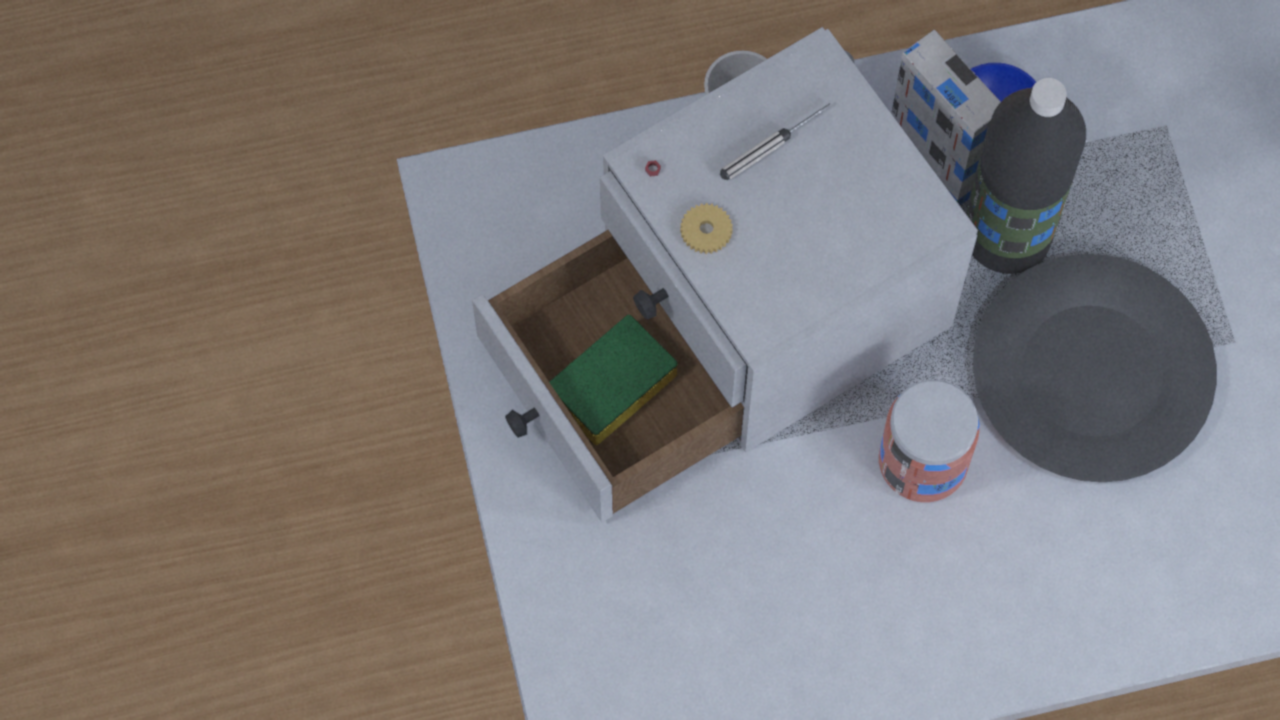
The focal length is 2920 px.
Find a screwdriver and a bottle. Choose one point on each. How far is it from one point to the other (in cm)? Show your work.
Screwdriver: pixel (762, 149), depth ≈ 263.2 cm
Bottle: pixel (1025, 176), depth ≈ 263.2 cm
Offset across the image ≈ 23.8 cm
Depth offset = 263.2 - 263.2 = 0.0 cm
Total distance = √(offset across the image² + depth offset²) = √(23.8² + 0.0²) = 23.8 cm
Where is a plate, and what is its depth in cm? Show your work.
Pixel: (1095, 368)
Edges: (1009, 282), (1180, 453)
Size in pixels = √((1180 - 1009)² + (453 - 282)²) = 242 px
Actual size ≈ 23.2 cm
Distance from the camera = focal length × actual size / size in pixels = 2920 × 23.2 / 242 = 279.9 cm
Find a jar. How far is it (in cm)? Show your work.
Pixel: (928, 441)
Edges: (885, 426), (972, 455)
Size in pixels = √((972 - 885)² + (455 - 426)²) = 92 px
Actual size ≈ 8.3 cm
Distance from the camera = focal length × actual size / size in pixels = 2920 × 8.3 / 92 = 263.4 cm
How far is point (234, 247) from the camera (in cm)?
369.0
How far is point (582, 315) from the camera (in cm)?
281.6
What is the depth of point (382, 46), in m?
3.79
